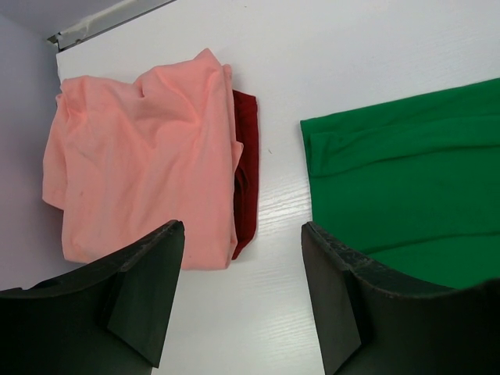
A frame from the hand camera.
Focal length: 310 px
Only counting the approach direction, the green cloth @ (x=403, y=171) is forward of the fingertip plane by 146 millimetres.
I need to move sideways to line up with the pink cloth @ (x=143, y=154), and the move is 125 millimetres to the left.
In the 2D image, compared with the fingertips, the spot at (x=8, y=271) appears lower.
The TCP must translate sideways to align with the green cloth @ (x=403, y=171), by 173 millimetres to the right.
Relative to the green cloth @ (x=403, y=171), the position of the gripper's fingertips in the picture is lower.
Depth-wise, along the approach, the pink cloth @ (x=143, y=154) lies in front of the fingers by 187 millimetres.
